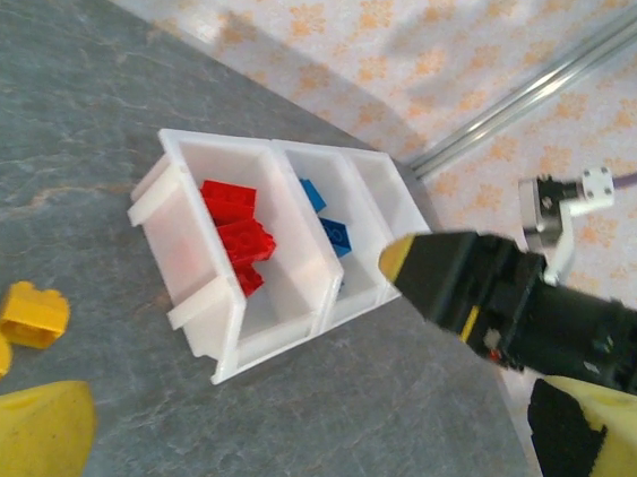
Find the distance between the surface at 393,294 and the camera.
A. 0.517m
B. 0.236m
A. 0.517m
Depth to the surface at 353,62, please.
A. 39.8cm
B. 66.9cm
B. 66.9cm
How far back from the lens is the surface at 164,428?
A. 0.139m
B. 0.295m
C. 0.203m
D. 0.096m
B. 0.295m
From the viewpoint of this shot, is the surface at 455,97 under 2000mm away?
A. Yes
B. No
A. Yes
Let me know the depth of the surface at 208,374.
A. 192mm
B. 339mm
B. 339mm
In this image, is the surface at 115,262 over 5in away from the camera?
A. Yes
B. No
A. Yes
